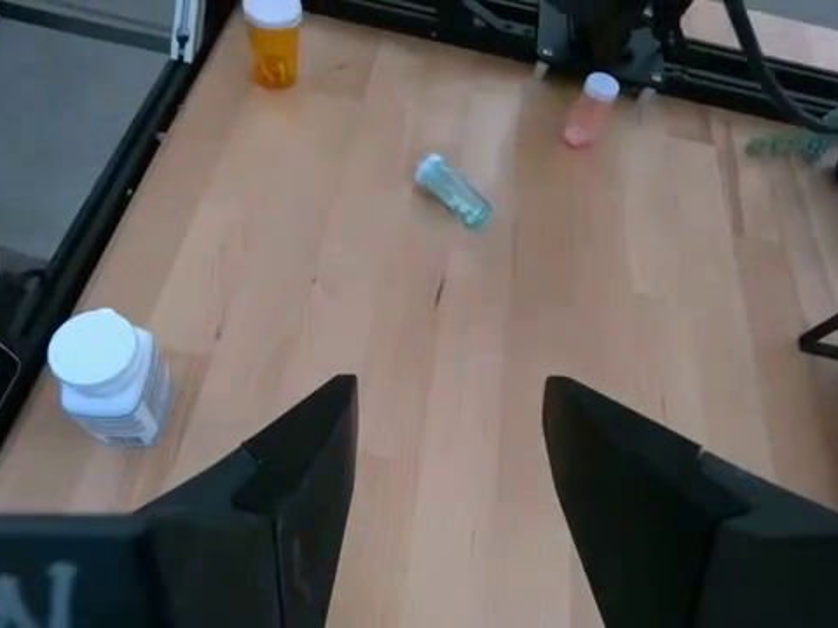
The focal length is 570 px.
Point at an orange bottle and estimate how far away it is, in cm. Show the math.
Pixel: (597, 96)
Opposite edges: (572, 147), (608, 75)
Size in pixels = √((608 - 572)² + (147 - 75)²) = 80 px
Actual size ≈ 6.5 cm
Distance = focal length × actual size / size in pixels = 570 × 6.5 / 80 = 46.3 cm
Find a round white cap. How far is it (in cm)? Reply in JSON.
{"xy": [93, 346], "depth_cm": 26.8}
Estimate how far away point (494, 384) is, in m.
0.38
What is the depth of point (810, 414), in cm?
39.8
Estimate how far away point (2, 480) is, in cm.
30.8
